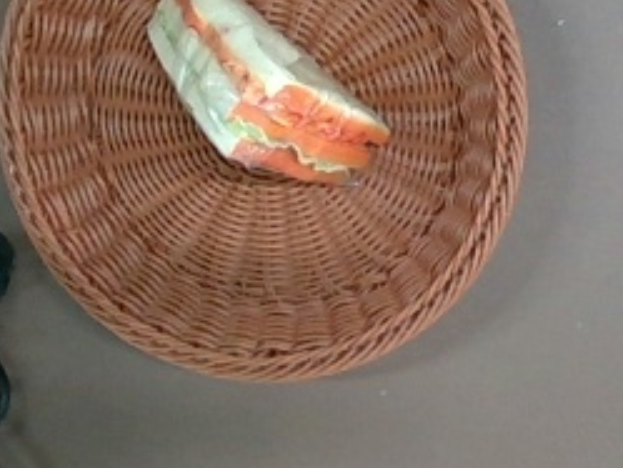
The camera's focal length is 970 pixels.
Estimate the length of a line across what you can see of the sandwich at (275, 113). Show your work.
Real size ≈ 13.9 cm
Opposite edges: (156, 12), (351, 177)
Size in pixels = √((351 - 156)² + (177 - 12)²) = 255 px
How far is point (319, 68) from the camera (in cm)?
52.5
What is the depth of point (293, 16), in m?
0.549
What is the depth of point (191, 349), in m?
0.552
